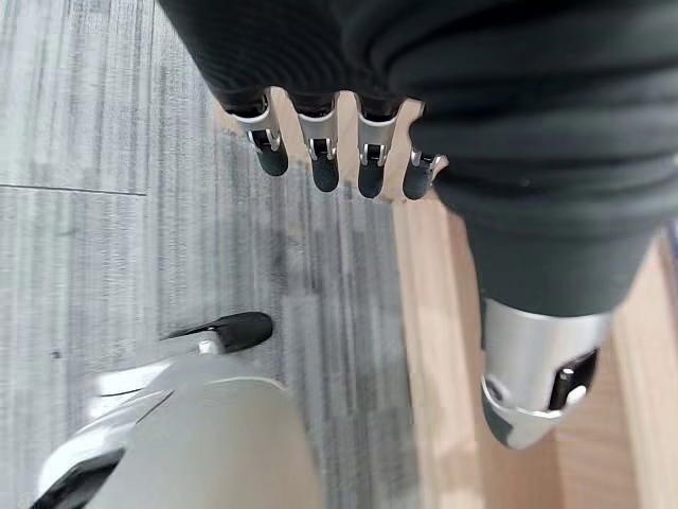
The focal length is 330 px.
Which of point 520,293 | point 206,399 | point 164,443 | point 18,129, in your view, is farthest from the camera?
point 18,129

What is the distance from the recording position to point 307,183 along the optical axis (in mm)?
730

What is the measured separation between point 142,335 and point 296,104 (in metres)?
0.582

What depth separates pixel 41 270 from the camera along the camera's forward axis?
0.537 meters

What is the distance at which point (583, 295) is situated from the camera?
61mm

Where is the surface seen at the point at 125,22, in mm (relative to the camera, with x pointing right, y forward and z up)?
(-434, 643, 486)

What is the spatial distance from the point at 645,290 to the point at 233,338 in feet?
1.969

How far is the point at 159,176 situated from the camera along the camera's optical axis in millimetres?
623

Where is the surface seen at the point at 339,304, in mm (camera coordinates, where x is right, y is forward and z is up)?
(-18, 717, -70)

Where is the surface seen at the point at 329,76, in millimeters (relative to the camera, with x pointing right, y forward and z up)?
(-4, 74, 44)

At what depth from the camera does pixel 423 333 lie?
0.713m

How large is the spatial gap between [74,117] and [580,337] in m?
0.799

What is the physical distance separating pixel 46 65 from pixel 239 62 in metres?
0.792

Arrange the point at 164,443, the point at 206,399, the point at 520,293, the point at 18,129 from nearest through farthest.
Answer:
the point at 520,293
the point at 164,443
the point at 206,399
the point at 18,129

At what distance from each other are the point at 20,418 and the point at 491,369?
0.704 metres

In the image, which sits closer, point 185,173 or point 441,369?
point 185,173

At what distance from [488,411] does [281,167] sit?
14.5 cm

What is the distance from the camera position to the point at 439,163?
0.156 metres

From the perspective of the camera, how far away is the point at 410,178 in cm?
16.5

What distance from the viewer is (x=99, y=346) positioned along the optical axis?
549 mm

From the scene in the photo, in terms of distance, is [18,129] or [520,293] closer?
[520,293]

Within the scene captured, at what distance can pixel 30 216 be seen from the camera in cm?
54.2

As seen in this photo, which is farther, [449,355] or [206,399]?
[449,355]
